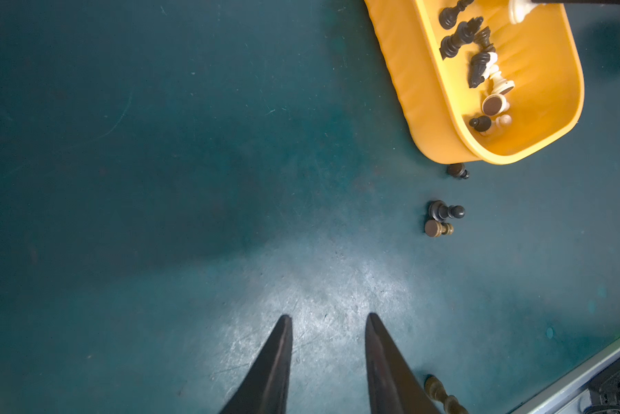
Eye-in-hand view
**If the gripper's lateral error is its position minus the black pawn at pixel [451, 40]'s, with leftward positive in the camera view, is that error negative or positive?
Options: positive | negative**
positive

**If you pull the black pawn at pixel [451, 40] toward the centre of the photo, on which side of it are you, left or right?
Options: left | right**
left

